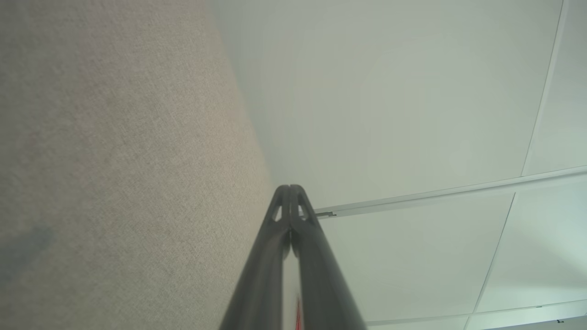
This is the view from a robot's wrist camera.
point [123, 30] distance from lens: 18.0 centimeters
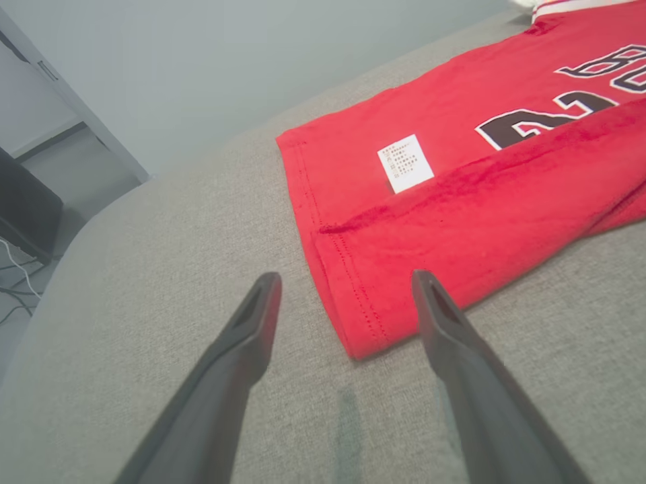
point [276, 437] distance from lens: 16.4 centimeters
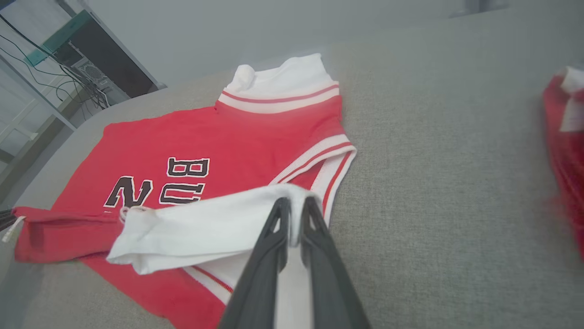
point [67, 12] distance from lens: 103.5 centimeters
